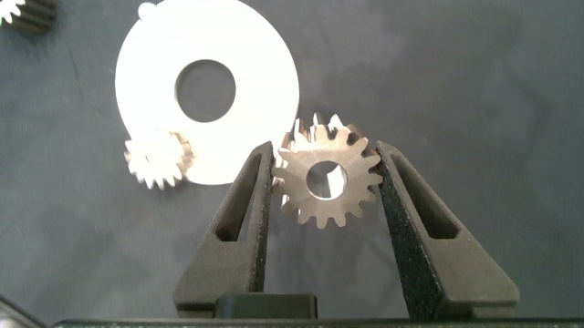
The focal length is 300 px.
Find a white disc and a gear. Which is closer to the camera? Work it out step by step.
White disc: pixel (187, 31), depth: about 21.7 cm
Gear: pixel (333, 142), depth: about 10.7 cm
Comparison: 10.7 < 21.7
Answer: gear
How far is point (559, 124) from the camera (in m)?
0.219
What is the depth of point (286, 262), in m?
0.247
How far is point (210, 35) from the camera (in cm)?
21.7
